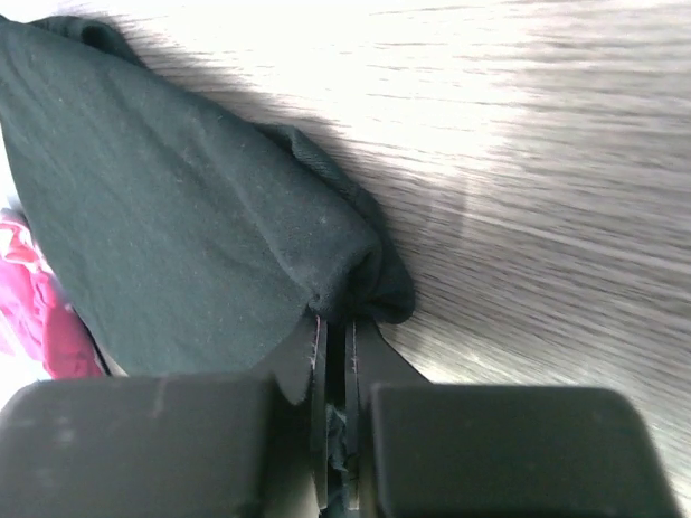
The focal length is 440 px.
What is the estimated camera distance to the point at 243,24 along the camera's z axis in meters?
0.132

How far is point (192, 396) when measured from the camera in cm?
3.4

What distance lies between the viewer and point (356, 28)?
10.5cm

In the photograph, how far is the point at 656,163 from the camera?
0.075 metres

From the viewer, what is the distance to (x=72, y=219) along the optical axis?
0.242 meters

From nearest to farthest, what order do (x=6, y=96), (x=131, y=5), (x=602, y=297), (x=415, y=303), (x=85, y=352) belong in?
(x=602, y=297) < (x=415, y=303) < (x=131, y=5) < (x=6, y=96) < (x=85, y=352)

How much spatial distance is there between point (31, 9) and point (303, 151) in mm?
226

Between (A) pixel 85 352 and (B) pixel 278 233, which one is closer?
(B) pixel 278 233

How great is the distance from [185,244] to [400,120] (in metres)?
0.114

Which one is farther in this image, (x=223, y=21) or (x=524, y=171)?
(x=223, y=21)

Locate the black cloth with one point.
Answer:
[201,224]

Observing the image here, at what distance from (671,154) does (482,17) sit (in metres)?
0.043

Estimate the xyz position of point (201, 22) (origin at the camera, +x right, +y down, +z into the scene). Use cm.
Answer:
(-4.8, -7.9, 14.6)

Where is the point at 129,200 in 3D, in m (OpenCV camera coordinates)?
(-0.097, -0.026, 0.196)

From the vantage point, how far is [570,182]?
8.6 cm

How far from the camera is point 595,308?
0.092m

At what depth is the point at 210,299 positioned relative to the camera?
0.190m
